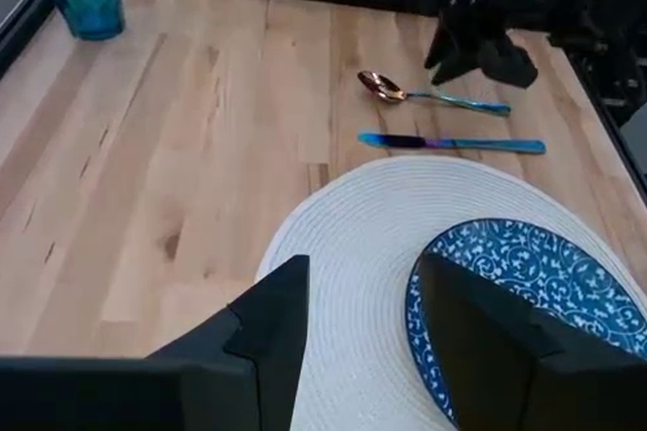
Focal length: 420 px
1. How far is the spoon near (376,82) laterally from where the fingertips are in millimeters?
Right 45 mm
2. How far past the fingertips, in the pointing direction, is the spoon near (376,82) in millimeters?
431 mm
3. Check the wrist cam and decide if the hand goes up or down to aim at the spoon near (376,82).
Up
